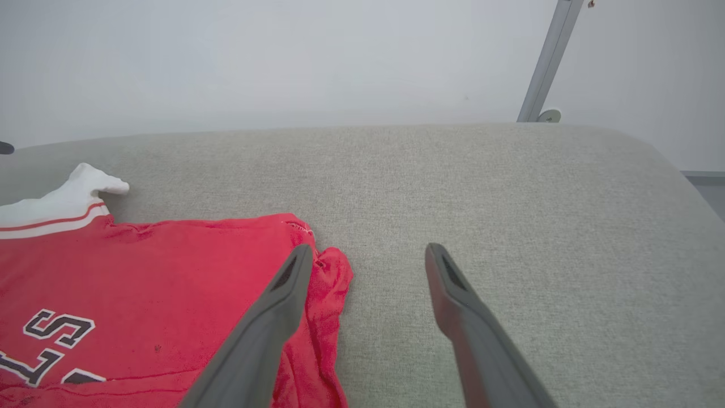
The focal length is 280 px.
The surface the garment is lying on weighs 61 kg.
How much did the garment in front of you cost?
I can't tell its price from the photo.
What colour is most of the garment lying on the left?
Mostly red.
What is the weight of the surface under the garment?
It weighs 61 kg.
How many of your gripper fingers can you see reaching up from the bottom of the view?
Two gripper fingers are visible.
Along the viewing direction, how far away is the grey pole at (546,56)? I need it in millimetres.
458
